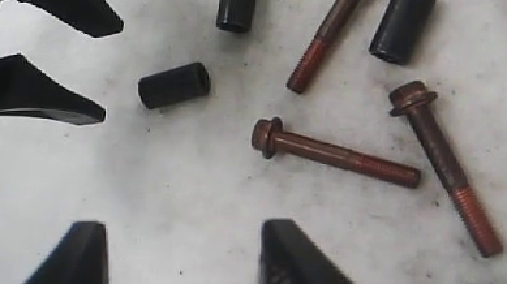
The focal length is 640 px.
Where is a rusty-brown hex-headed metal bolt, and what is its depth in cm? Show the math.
Pixel: (411, 100)
Endpoints: (403, 86), (499, 236)
Apparent span = √((499 − 403)² + (236 − 86)²) = 178 px
Real span ≈ 6.9 cm
Distance from the camera = focal length × real span / apparent span = 640 × 6.9 / 178 = 24.8 cm
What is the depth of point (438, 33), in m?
0.28
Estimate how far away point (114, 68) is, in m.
0.36
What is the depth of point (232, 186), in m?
0.31
